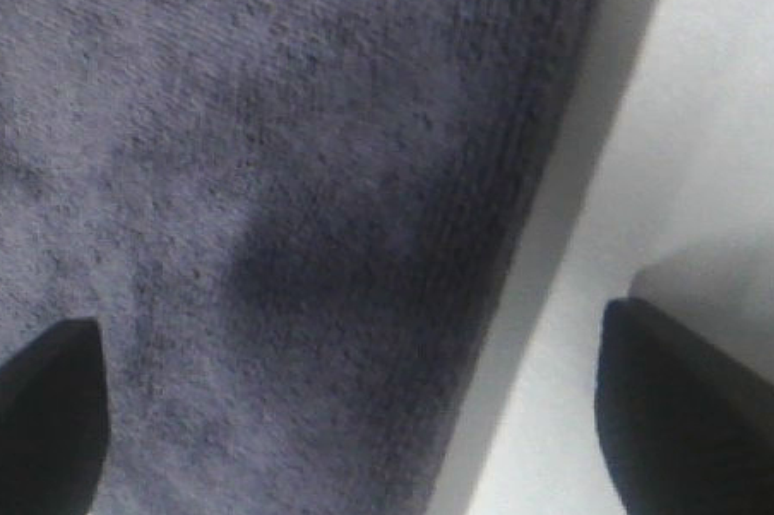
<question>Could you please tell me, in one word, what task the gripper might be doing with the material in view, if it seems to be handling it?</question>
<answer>Grasping</answer>
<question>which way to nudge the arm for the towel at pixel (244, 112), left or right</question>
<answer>left</answer>
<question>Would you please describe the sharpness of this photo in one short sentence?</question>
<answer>The photo is somewhat soft and grainy, with little fine detail.</answer>
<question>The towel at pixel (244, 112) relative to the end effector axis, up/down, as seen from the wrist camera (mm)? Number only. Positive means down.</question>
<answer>-30</answer>
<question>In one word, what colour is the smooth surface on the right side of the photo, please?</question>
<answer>White</answer>
